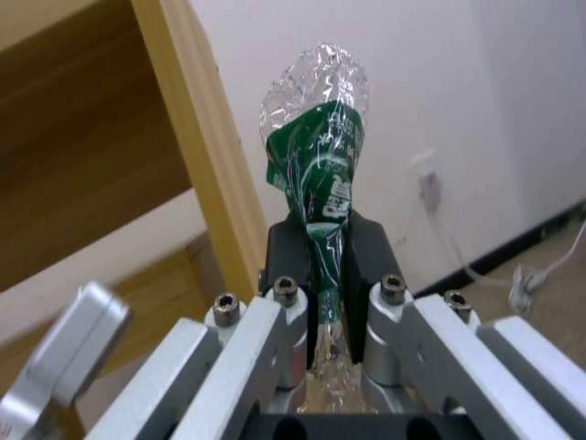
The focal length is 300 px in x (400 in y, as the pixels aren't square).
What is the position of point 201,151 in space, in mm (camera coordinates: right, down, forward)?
(-82, -45, 266)

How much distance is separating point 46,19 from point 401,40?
91.8 cm

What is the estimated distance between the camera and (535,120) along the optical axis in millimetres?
978

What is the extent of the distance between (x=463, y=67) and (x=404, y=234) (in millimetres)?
443

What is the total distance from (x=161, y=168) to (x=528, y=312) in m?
0.931

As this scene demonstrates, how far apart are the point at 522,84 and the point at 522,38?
10.8 centimetres

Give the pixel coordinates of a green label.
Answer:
(321,165)

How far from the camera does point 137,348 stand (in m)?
0.434

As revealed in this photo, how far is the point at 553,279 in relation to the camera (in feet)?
2.716

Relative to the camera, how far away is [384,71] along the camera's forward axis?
93.0 cm

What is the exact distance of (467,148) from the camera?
0.968 m

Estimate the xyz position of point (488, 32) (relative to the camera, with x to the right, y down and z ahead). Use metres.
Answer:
(0.624, -0.446, 0.946)

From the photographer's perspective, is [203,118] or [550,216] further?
[550,216]

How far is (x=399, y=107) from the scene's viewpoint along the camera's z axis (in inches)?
37.07

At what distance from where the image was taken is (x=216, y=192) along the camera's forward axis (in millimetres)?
268

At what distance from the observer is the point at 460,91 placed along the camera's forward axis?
95.2cm

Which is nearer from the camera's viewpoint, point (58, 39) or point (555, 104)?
point (58, 39)
